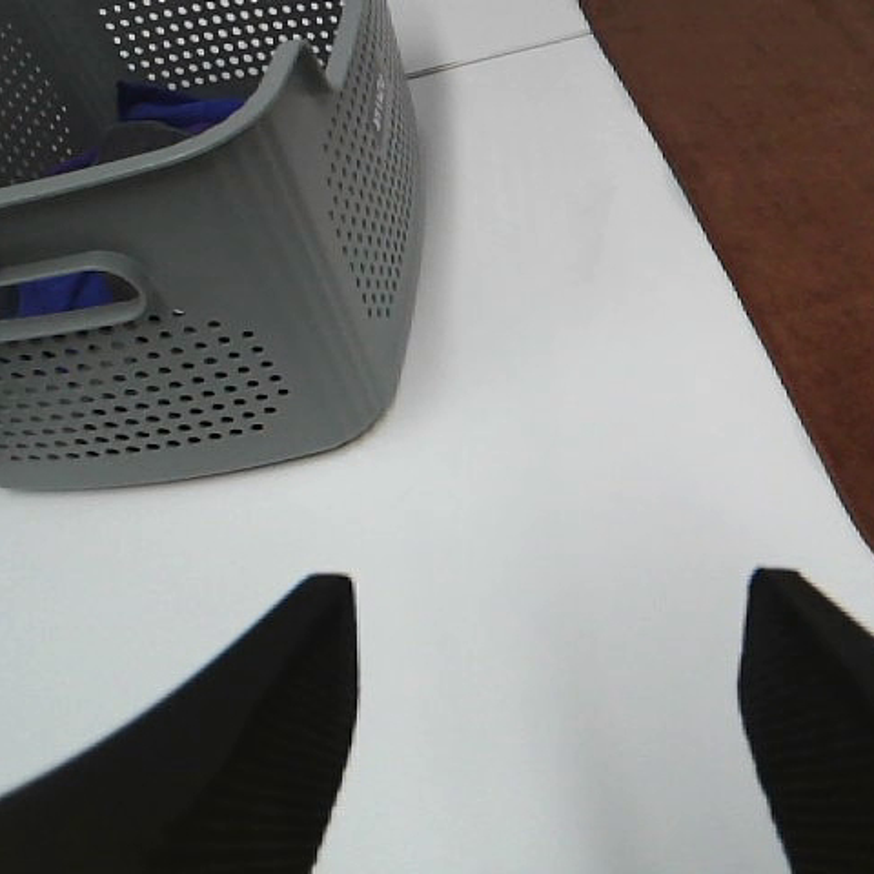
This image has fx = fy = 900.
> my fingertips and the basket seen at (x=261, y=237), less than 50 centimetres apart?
Yep
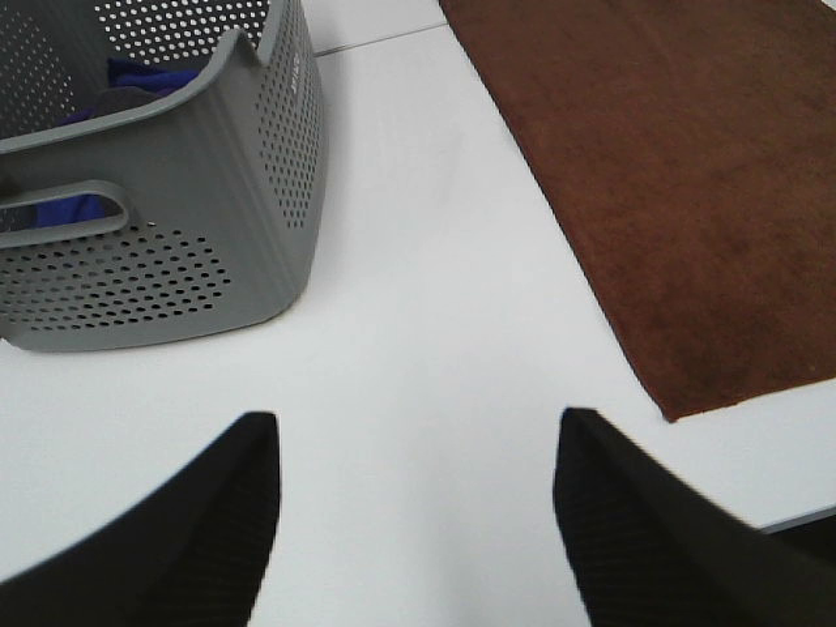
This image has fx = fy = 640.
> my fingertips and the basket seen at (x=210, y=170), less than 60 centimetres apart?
Yep
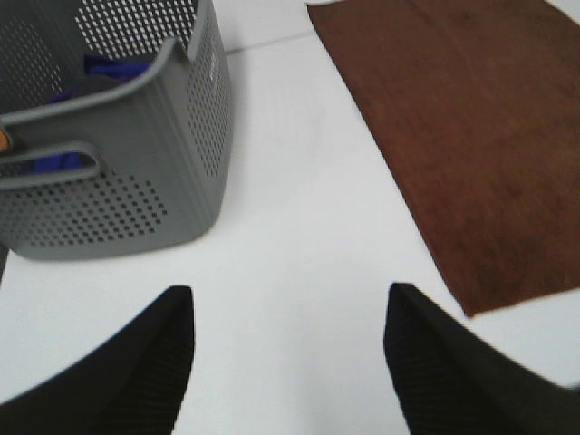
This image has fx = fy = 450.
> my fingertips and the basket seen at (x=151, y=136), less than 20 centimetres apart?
Nope
